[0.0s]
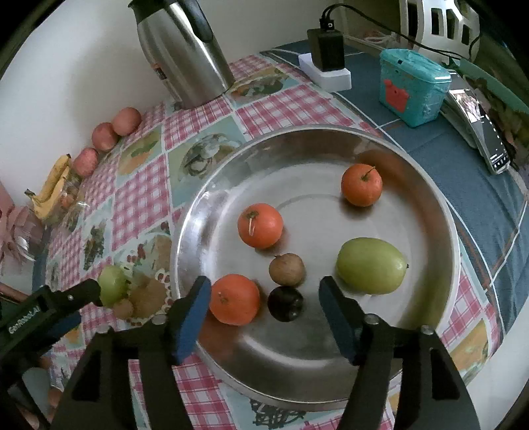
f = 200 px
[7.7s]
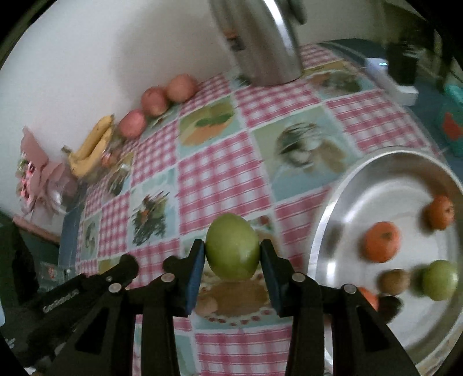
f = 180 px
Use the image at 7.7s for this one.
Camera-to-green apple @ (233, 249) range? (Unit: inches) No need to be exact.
I'd estimate 4 inches.
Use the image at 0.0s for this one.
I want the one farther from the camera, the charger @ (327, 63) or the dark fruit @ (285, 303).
The charger is the more distant one.
